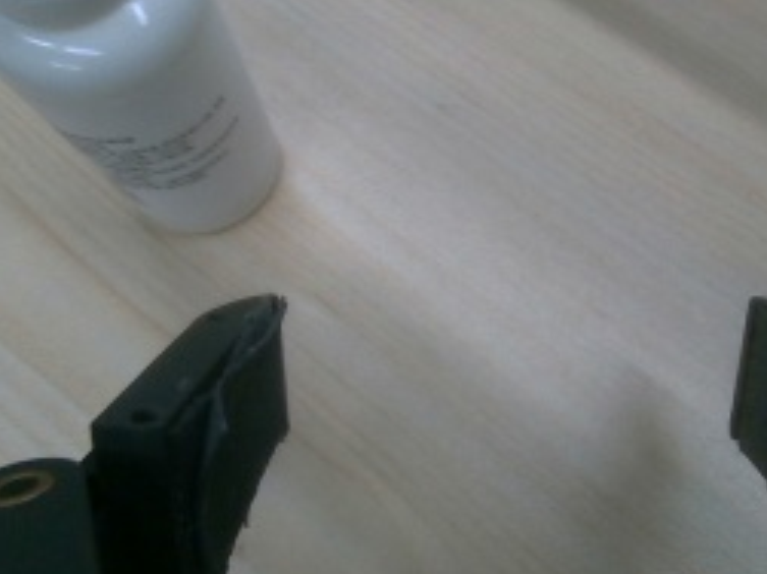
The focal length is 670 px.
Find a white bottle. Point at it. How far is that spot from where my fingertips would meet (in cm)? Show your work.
Where the fingertips would meet: at (500, 328), depth ≈ 11.2 cm
White bottle: at (99, 29), depth ≈ 8.1 cm
Forward = object depth - fingertip depth = 8.1 - 11.2 = -3.1 cm
Right of the fingertips ≈ -5.2 cm
Down from the fingertips ≈ -3.9 cm
Distance = sqrt(forward^2 + right^2 + down^2) = sqrt((-3.1)^2 + (-5.2)^2 + (-3.9)^2) = 7.2 cm
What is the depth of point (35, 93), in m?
0.087
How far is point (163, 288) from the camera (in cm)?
12.7
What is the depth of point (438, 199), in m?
0.132
